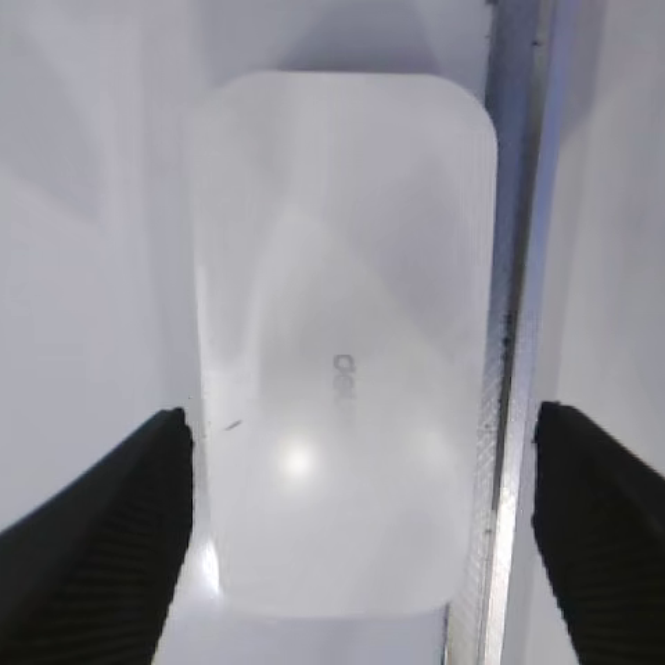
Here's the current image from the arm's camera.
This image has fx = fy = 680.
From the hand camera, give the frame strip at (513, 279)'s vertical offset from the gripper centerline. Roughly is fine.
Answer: Up: 3 mm
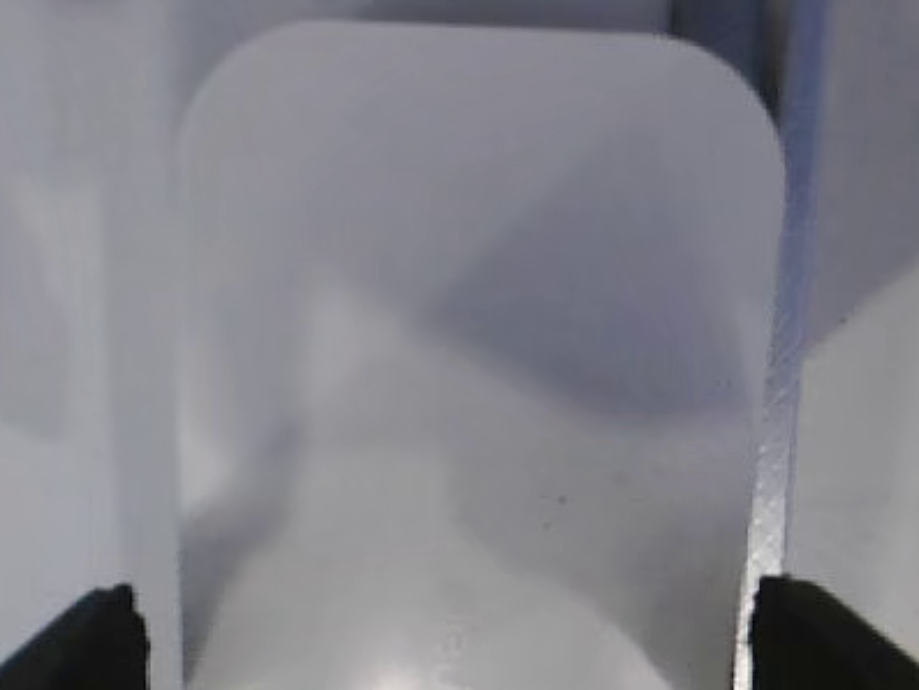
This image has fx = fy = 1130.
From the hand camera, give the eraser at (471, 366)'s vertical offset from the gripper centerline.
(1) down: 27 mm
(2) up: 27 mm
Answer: (2) up: 27 mm
